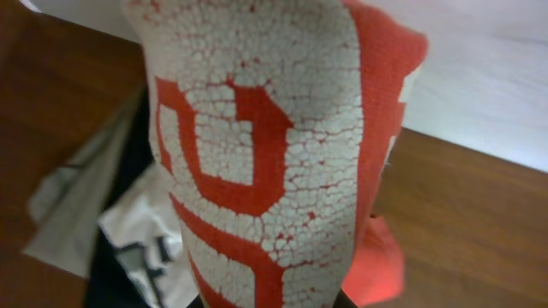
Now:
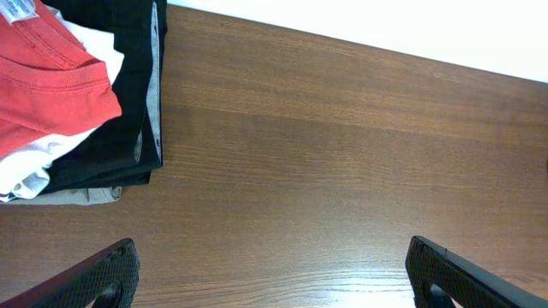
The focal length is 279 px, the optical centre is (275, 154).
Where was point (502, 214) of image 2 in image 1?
out of view
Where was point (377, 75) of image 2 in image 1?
out of view
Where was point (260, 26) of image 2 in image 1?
[472, 153]
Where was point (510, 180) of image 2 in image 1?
out of view
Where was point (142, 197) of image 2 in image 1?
out of view
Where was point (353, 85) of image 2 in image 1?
out of view
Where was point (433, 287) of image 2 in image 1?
on the gripper
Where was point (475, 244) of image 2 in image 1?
out of view
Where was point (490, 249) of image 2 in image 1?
out of view
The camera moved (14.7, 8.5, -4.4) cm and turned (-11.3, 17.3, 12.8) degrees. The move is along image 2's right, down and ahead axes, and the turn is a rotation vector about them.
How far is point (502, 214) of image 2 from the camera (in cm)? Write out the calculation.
Match in image 1: out of view, so can't triangulate
Depth by eye ≈ 54.2 cm
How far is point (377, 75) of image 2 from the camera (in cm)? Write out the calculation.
Match in image 1: out of view, so can't triangulate
Depth by eye ≈ 49.3 cm
